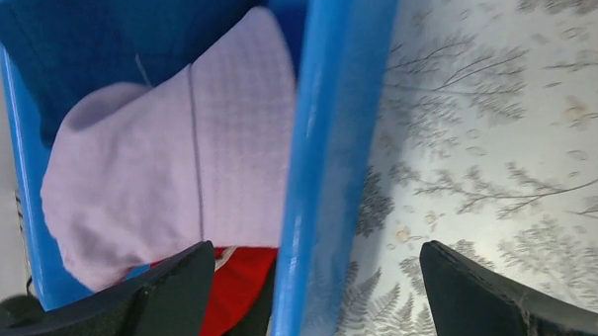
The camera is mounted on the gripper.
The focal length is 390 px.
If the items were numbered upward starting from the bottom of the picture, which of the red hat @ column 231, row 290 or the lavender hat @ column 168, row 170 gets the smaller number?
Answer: the red hat
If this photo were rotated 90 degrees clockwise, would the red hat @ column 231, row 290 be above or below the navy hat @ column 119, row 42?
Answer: below
